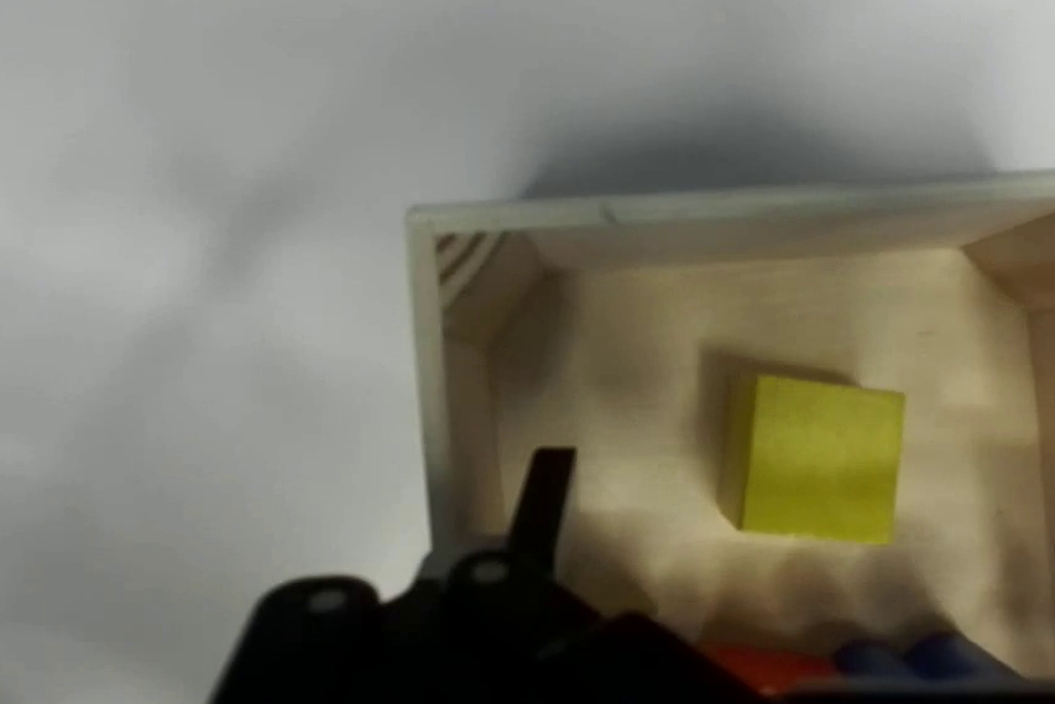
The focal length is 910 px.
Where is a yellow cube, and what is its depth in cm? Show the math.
Position in the image: (811, 432)
Endpoints: (803, 534), (820, 382)
Apparent span = sqrt((820 - 803)^2 + (534 - 382)^2) = 153 px
Real span: about 3.0 cm
Depth = focal length * real span / apparent span = 910 * 3.0 / 153 = 17.8 cm
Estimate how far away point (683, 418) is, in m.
0.20
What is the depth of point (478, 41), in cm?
20.2
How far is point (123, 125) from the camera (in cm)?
19.7
